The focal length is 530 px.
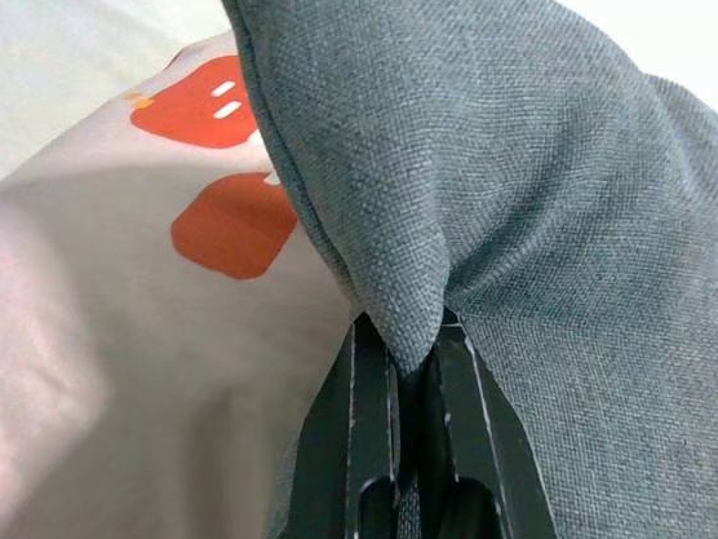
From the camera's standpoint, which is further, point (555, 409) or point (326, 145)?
point (555, 409)

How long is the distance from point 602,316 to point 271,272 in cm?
10.4

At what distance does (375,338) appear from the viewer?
0.085 meters

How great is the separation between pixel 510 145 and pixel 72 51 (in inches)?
17.91

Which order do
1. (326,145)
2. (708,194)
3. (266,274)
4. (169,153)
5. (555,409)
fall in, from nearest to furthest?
(326,145)
(555,409)
(708,194)
(266,274)
(169,153)

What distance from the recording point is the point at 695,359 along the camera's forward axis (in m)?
0.110

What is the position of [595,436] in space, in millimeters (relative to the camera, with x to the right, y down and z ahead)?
(44, 31, 97)

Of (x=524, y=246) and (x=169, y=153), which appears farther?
(x=169, y=153)

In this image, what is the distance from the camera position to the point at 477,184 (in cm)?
8.8

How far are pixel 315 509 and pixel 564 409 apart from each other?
0.057 m

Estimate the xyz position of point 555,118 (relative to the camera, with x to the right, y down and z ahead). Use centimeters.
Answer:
(3.6, -2.7, 9.4)

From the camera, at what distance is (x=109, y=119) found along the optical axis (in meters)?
0.249

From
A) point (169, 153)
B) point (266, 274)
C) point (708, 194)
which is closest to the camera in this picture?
point (708, 194)

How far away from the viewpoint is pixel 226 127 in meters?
0.238

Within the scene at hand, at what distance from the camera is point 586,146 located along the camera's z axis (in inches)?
3.90

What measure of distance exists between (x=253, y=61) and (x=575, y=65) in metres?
0.058

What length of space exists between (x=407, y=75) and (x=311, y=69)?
0.55 inches

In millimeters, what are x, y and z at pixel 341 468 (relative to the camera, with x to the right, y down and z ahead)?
(-2, 25, 67)

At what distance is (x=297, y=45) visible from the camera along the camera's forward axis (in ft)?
0.252

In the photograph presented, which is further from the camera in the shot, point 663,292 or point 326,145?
point 663,292

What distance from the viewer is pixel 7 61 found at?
0.391 meters

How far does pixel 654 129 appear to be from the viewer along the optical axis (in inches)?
4.31

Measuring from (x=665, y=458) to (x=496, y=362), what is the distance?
3.7 centimetres
